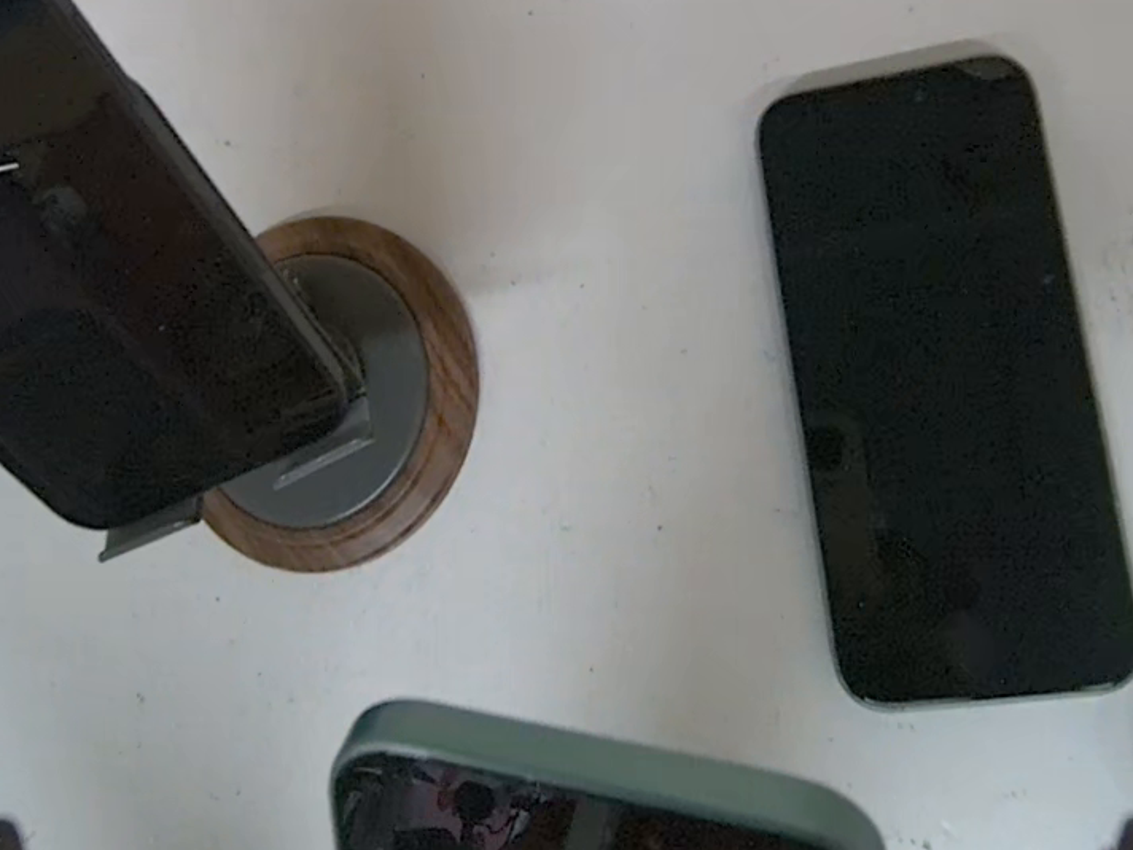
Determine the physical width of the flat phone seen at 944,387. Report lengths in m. about 0.070 metres
